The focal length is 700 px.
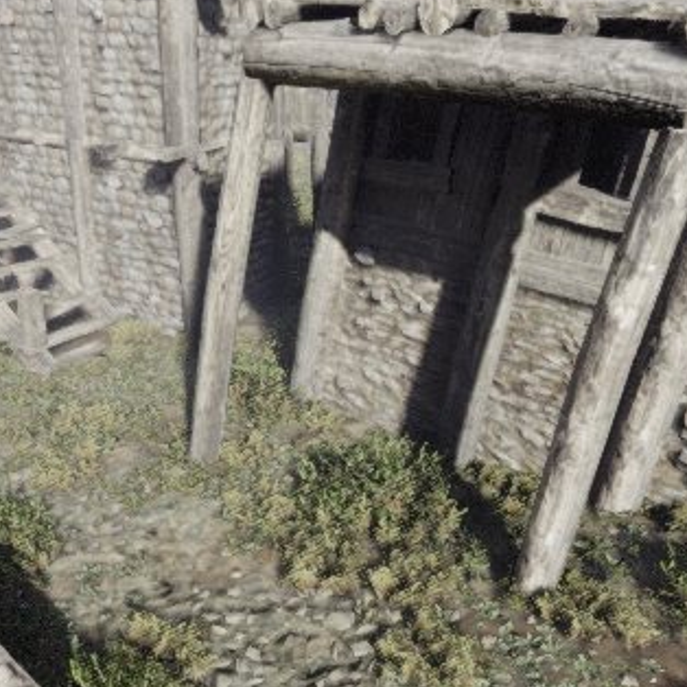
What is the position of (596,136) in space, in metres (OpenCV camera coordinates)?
(3.35, -2.70, 10.04)

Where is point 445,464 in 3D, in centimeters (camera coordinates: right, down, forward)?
(135, 168, 945)

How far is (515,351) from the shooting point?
891cm

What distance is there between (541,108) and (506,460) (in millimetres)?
4654

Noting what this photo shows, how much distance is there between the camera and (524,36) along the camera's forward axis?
20.7ft

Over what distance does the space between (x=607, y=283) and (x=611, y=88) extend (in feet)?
4.87

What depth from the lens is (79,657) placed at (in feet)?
21.0

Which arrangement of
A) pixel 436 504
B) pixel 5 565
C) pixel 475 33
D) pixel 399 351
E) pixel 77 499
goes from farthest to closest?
pixel 399 351 > pixel 77 499 > pixel 436 504 > pixel 5 565 > pixel 475 33

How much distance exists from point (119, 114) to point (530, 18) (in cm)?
791

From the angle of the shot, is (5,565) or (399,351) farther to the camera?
(399,351)

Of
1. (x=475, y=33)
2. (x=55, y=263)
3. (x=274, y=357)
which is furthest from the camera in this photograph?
(x=55, y=263)

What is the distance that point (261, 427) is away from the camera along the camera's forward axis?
1025 cm

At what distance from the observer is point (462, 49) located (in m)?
6.47

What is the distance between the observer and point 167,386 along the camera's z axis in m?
11.6

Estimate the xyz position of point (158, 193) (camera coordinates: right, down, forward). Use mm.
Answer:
(-3267, -2553, 12394)

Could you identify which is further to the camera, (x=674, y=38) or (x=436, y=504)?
(x=436, y=504)

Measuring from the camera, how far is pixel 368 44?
696 centimetres

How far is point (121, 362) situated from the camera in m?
12.4

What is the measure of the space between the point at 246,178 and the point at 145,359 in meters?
5.12

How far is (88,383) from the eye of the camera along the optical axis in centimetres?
1169

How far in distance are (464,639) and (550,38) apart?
17.0 feet

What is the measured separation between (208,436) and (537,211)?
195 inches

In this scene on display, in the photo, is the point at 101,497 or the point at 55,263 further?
the point at 55,263
